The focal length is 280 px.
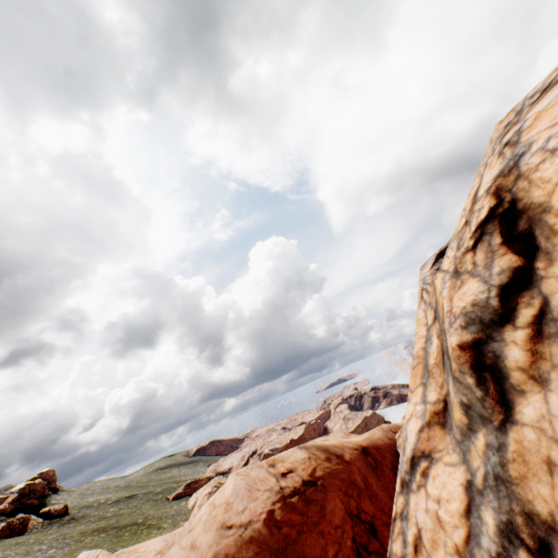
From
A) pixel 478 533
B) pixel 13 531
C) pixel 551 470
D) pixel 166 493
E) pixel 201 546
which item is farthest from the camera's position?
pixel 166 493

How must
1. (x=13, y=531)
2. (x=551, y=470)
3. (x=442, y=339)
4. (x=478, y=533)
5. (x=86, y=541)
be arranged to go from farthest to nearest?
1. (x=13, y=531)
2. (x=86, y=541)
3. (x=442, y=339)
4. (x=478, y=533)
5. (x=551, y=470)

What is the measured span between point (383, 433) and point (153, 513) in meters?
75.4

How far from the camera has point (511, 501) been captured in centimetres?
377

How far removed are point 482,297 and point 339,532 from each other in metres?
9.51

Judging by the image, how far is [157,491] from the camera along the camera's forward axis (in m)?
79.6

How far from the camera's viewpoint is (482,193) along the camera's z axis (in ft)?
18.3

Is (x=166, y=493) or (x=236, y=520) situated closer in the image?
(x=236, y=520)

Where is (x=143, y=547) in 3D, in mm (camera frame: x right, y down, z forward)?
(-5824, 11554, 11984)

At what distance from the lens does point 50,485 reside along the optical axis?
7994 cm

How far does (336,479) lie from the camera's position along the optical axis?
415 inches

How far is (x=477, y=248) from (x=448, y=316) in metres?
1.40

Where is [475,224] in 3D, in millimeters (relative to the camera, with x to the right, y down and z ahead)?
(3865, -1071, 5484)

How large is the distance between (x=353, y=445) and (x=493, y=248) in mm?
11422

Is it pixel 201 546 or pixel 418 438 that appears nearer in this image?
pixel 418 438

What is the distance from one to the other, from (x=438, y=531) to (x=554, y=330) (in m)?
3.85

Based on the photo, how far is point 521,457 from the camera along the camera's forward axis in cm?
382

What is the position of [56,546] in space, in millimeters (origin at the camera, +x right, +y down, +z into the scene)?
(-41144, 49357, 51531)

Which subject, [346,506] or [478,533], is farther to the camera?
[346,506]

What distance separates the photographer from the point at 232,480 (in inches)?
456

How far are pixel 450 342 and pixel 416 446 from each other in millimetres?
2505

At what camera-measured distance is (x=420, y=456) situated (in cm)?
569

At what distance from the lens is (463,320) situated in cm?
501
